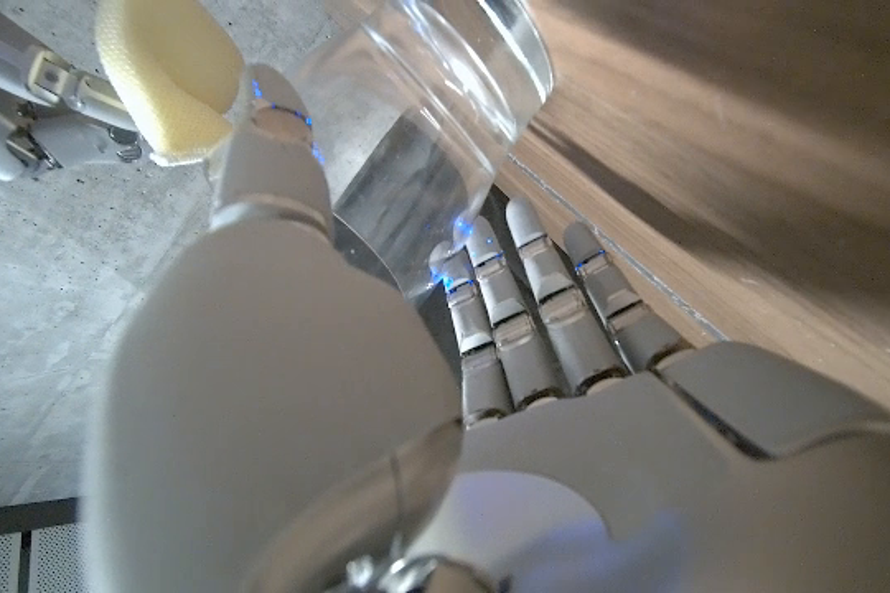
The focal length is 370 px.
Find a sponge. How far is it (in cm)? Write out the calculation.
Location: (172, 60)
Edges: (121, 96), (228, 38)
Size in the image = √((228 − 121)² + (96 − 38)²) = 122 px
Actual size ≈ 7.3 cm
Depth = focal length × actual size / size in the image = 370 × 7.3 / 122 = 22.1 cm
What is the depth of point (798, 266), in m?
0.11
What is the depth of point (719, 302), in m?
0.18
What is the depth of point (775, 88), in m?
0.07
